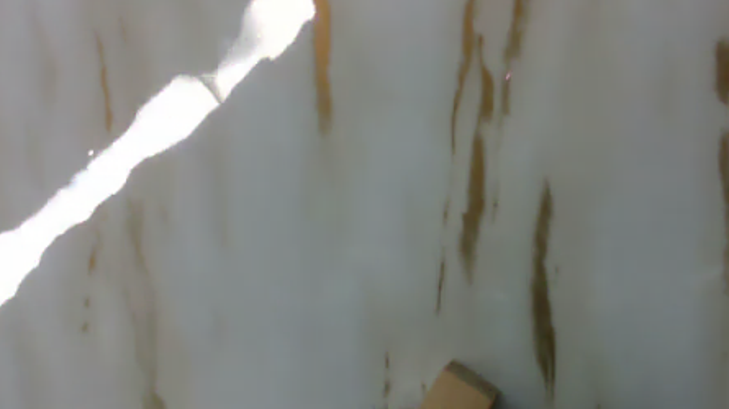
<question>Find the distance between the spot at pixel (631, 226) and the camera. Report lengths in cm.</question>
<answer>24.1 centimetres</answer>
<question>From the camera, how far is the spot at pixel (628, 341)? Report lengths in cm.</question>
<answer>24.1 centimetres</answer>
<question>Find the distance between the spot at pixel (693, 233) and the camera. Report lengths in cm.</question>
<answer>23.4 centimetres</answer>
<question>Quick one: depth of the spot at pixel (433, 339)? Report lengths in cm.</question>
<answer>26.3 centimetres</answer>
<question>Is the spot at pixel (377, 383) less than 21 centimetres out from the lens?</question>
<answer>no</answer>
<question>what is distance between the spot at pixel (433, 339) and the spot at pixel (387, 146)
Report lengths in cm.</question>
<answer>7.2 centimetres</answer>
